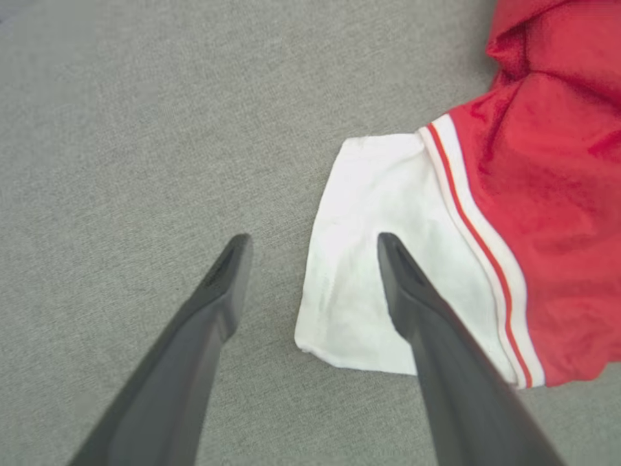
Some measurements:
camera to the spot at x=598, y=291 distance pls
Its depth is about 6.7 inches.
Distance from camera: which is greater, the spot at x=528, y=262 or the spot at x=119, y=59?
The spot at x=119, y=59.
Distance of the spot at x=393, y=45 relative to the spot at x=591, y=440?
Roughly 10.6 inches in a straight line.
